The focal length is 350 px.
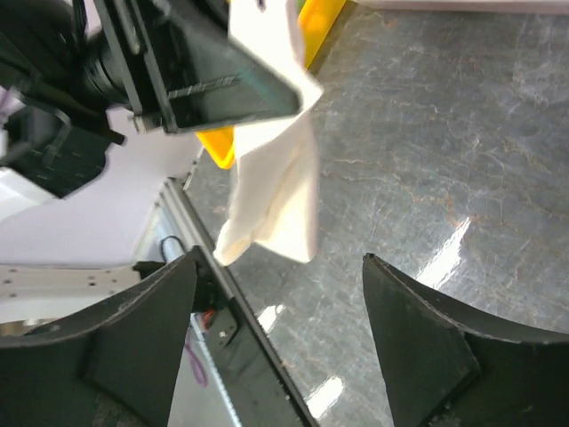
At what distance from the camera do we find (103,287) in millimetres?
466

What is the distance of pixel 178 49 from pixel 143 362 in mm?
176

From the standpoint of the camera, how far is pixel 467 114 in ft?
1.141

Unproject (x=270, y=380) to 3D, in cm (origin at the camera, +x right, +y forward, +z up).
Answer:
(-1.7, 49.8, -23.9)

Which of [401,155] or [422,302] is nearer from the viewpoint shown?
[422,302]

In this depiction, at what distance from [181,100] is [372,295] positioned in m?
0.156

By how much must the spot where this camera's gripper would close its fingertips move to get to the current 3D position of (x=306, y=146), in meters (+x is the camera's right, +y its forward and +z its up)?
(0.015, 0.038, 0.057)

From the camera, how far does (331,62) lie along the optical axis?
19.11 inches

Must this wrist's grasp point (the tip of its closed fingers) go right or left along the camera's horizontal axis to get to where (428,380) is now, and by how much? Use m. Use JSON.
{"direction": "right", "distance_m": 0.037}

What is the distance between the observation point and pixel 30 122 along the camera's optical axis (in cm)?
27.6

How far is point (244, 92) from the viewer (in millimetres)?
189

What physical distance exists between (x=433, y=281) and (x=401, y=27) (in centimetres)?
29.8

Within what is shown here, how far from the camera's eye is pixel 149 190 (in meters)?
0.812

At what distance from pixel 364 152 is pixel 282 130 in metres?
0.268

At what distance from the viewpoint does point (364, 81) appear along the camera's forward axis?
442 mm

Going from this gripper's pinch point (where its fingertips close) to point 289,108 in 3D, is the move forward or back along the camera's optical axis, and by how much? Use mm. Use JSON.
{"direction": "forward", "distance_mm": 28}

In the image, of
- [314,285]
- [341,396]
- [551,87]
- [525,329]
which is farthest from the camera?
[314,285]

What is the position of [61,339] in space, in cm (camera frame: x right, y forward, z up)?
(-4.1, 6.4, -2.3)

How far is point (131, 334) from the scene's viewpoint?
8.5 cm

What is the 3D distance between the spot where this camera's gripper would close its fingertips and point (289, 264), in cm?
35.6

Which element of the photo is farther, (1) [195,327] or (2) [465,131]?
(1) [195,327]

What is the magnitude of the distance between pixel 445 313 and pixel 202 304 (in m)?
0.551

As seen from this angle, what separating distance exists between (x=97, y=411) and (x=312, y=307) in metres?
0.408

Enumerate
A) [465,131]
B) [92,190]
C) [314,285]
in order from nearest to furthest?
[465,131] → [314,285] → [92,190]

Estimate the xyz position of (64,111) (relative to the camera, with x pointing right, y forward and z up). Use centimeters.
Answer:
(-16.5, 26.0, 7.8)

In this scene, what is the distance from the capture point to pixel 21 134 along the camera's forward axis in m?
0.273

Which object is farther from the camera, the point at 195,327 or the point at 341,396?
the point at 195,327
